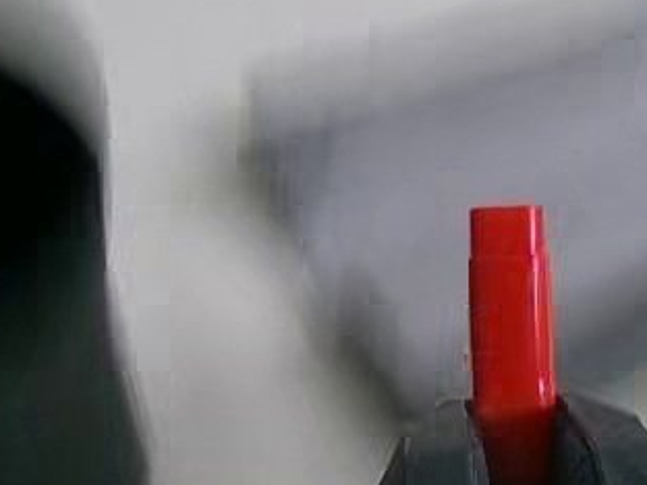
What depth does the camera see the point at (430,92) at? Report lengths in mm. Around 274 mm.
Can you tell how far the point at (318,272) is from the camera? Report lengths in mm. Somewhere near 232 mm.
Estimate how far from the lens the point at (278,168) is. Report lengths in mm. Roughly 252 mm from the viewpoint.
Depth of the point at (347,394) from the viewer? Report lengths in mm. I'd estimate 210 mm.
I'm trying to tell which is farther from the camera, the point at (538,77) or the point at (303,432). It would be the point at (538,77).
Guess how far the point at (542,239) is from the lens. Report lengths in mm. Roughly 101 mm from the viewpoint.
